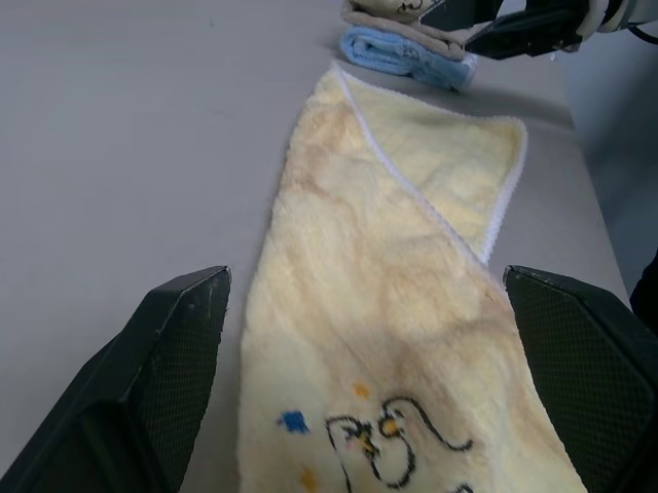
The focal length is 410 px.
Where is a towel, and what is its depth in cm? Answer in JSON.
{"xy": [387, 380], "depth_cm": 15.1}
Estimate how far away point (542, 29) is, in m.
0.310
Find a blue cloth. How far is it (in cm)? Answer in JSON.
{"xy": [371, 48], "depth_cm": 47.5}
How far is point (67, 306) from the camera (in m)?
0.164
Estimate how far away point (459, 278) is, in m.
0.207
